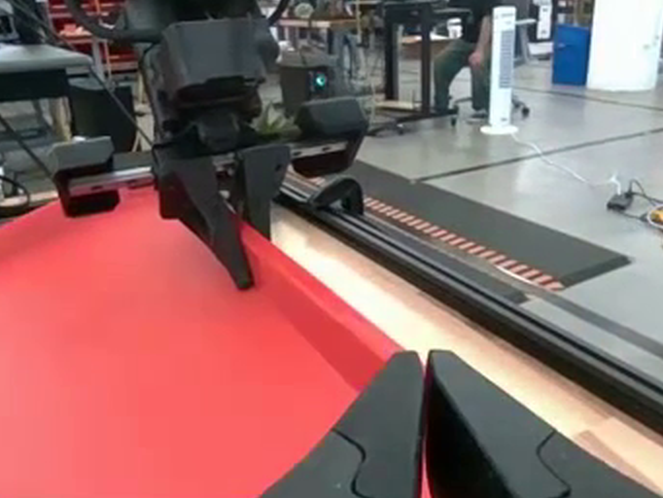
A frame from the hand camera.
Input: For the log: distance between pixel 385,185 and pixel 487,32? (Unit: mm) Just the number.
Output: 2124
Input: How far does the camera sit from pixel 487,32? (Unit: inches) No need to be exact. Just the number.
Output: 210
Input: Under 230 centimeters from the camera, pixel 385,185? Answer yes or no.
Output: no
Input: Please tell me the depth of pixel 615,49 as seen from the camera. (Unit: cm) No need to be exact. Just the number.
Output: 572
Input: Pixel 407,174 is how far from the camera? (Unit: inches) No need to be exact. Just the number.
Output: 170
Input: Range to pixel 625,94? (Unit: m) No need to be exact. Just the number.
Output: 5.93
